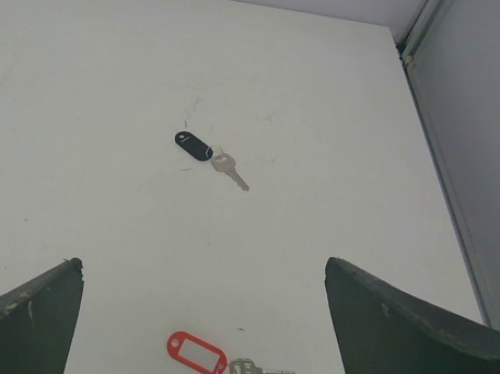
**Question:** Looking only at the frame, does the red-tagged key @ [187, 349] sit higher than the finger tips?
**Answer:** no

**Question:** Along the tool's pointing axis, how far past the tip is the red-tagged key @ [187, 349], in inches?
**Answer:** 1.9 in

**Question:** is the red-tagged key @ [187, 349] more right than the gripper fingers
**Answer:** no

